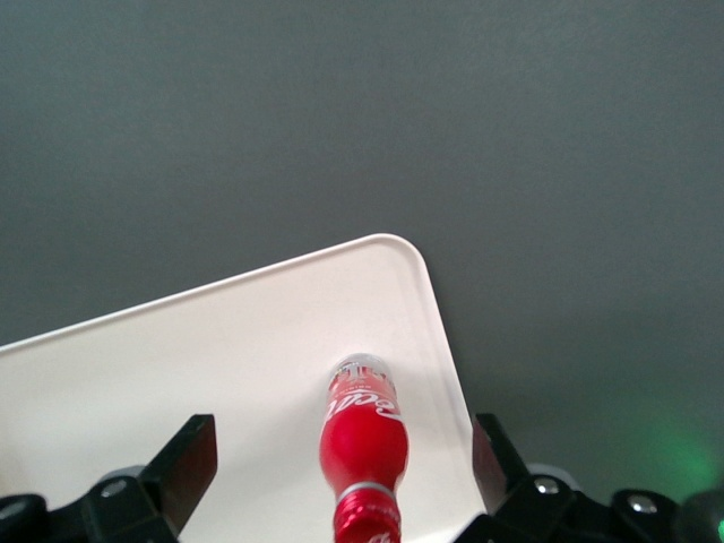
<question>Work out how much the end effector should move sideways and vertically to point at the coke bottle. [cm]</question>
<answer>Right 0.8 centimetres / down 2.7 centimetres.</answer>
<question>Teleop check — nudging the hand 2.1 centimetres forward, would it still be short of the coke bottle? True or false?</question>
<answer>True.</answer>
